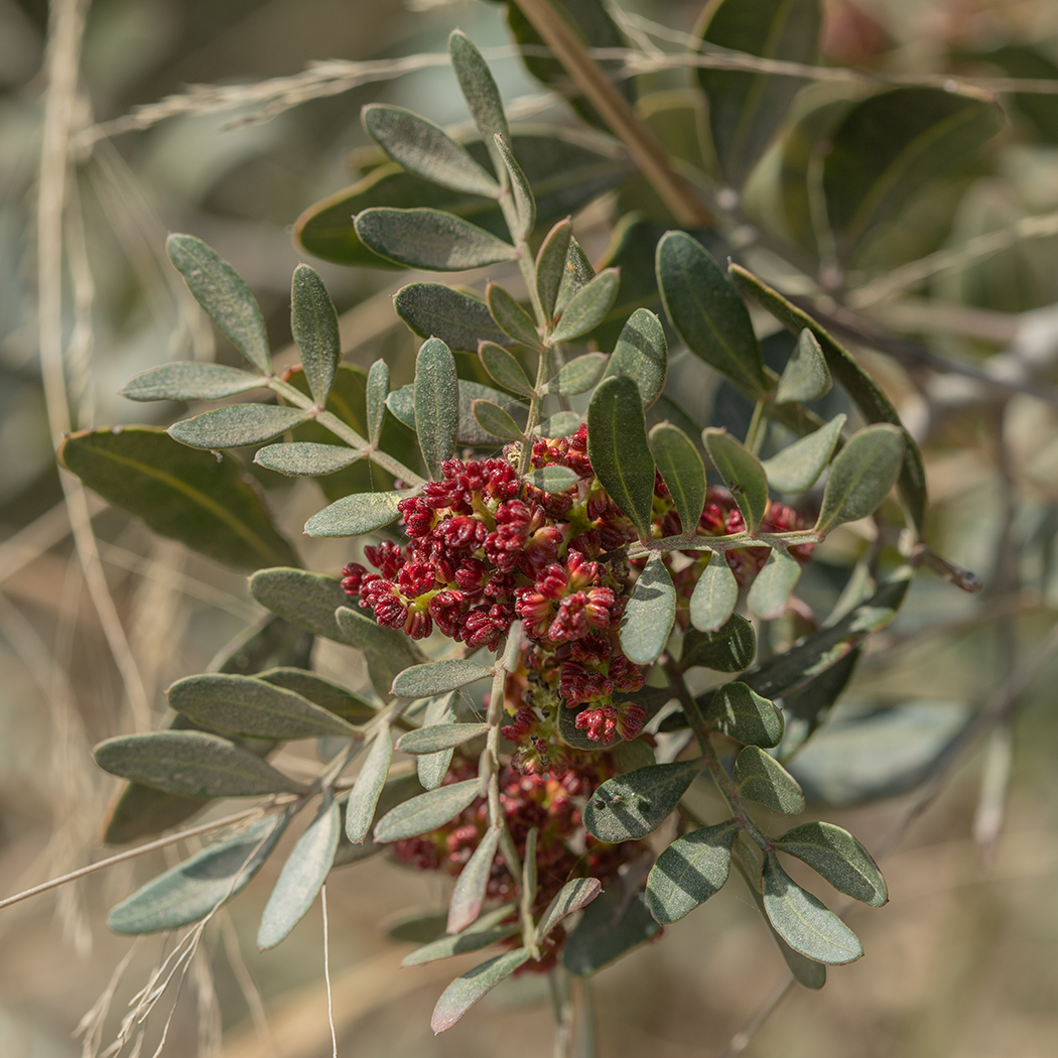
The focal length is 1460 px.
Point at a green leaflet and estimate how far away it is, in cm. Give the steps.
Position in the image: (178, 494)
Edge pixels: (67, 437), (297, 559)
Apparent size = √((297 - 67)² + (559 - 437)²) = 260 px
True size ≈ 3.5 cm
Distance = focal length · true size / apparent size = 1460 · 3.5 / 260 = 19.7 cm
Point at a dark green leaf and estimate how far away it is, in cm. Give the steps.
Position in the image: (848, 381)
Edge pixels: (737, 265), (925, 514)
Apparent size = √((925 - 737)² + (514 - 265)²) = 312 px
True size ≈ 3.6 cm
Distance = focal length · true size / apparent size = 1460 · 3.6 / 312 = 16.8 cm
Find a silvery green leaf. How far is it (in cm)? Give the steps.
Position in the image: (190, 765)
Edge pixels: (93, 750), (302, 786)
Apparent size = √((302 - 93)² + (786 - 750)²) = 212 px
True size ≈ 2.5 cm
Distance = focal length · true size / apparent size = 1460 · 2.5 / 212 = 17.2 cm
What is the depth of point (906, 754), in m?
0.25
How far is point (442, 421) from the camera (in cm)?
15.4
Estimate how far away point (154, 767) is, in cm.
16.8
